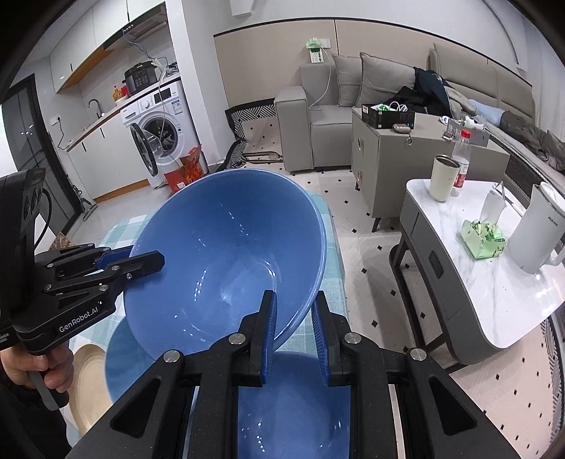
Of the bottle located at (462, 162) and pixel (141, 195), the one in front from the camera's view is the bottle located at (462, 162).
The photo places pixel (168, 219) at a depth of 18 cm.
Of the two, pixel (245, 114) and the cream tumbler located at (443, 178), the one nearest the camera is the cream tumbler located at (443, 178).
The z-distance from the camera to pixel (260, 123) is 181 cm.
